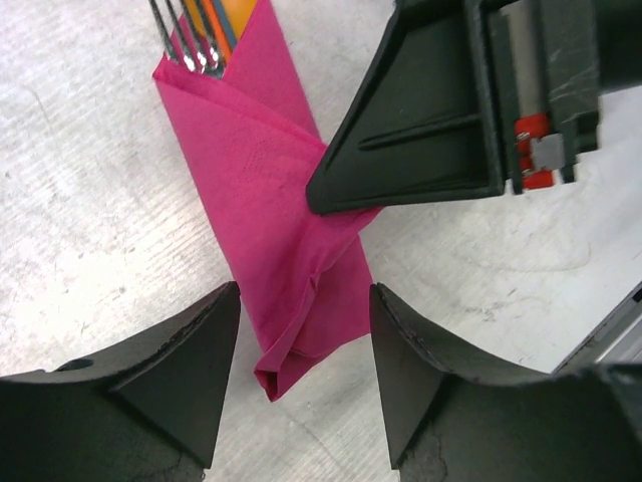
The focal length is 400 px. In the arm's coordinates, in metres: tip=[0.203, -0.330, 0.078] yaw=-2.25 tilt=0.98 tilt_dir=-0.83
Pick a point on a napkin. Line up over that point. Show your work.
Napkin: pixel (244, 126)
Spot straight below the gripper: (293, 288)
Error right in the image ≈ -0.023 m
Error up in the image ≈ 0.074 m
Image right, in the arm's axes = (cos(yaw), sin(yaw)) = (cos(-2.25), sin(-2.25)) = (-0.628, -0.778)
Image up, in the arm's axes = (-sin(yaw), cos(yaw)) = (0.778, -0.628)
Move = error right · image right + error up · image up = -0.023 · (-0.628, -0.778) + 0.074 · (0.778, -0.628) = (0.072, -0.029) m
Goal = tip + move = (0.203, -0.330) + (0.072, -0.029) = (0.275, -0.359) m
Length of the move = √(0.072² + (-0.029)²) = 0.078 m
Lined up before the move (within 0.02 m)? 0.078 ≥ 0.02, so no
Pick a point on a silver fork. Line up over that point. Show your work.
Silver fork: pixel (202, 60)
Spot straight below the gripper: (293, 288)
Error right in the image ≈ -0.046 m
Error up in the image ≈ 0.116 m
Image right, in the arm's axes = (cos(yaw), sin(yaw)) = (cos(-2.25), sin(-2.25)) = (-0.628, -0.778)
Image up, in the arm's axes = (-sin(yaw), cos(yaw)) = (0.778, -0.628)
Move = error right · image right + error up · image up = -0.046 · (-0.628, -0.778) + 0.116 · (0.778, -0.628) = (0.119, -0.037) m
Goal = tip + move = (0.203, -0.330) + (0.119, -0.037) = (0.322, -0.367) m
Length of the move = √(0.119² + (-0.037)²) = 0.125 m
Lined up before the move (within 0.02 m)? 0.125 ≥ 0.02, so no
